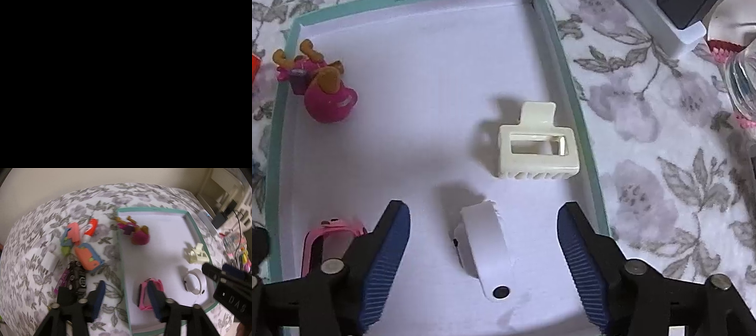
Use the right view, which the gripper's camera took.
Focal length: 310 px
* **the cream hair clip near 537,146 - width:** 5.2 cm
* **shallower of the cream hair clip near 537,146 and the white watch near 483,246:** the white watch
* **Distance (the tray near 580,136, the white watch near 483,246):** 10.1 cm
